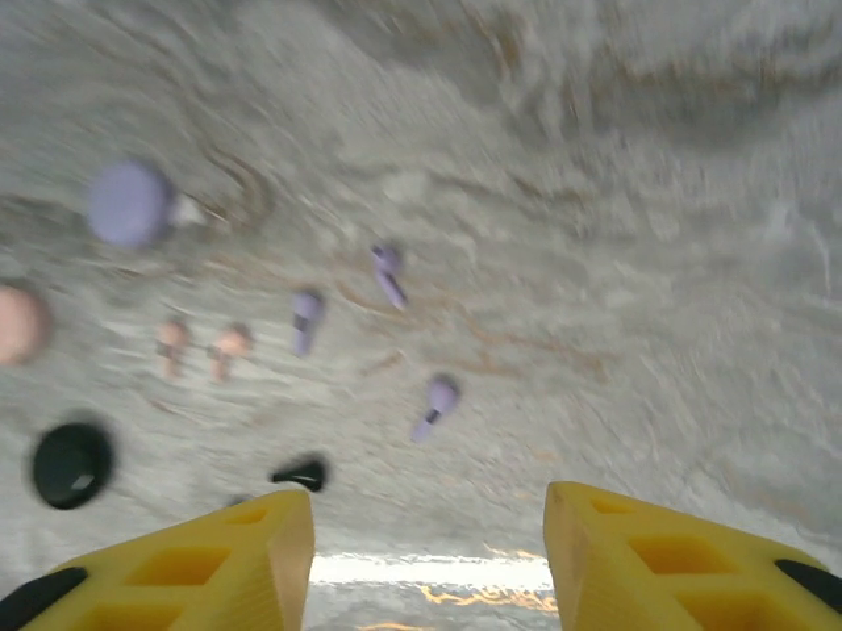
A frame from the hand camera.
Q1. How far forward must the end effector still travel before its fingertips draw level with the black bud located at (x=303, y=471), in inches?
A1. 5.3 inches

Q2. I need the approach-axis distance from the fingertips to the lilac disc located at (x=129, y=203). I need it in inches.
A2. 8.4 inches

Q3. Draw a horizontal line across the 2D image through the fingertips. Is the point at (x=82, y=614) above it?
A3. no

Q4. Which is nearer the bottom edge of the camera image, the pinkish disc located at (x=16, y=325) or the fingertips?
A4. the fingertips

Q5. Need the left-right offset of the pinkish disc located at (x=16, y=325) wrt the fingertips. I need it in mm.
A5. 241 millimeters left

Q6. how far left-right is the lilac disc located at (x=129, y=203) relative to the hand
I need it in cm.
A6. 16.3 centimeters left

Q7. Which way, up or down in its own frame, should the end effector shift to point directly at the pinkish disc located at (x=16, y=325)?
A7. down

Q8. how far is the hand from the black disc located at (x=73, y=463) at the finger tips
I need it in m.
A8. 0.282 meters

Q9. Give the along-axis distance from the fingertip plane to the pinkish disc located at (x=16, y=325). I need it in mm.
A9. 202 millimeters

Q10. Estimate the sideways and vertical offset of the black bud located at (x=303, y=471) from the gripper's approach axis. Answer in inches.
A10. 2.4 inches left, 4.4 inches down

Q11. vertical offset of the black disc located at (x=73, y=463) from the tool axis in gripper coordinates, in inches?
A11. 5.0 inches down

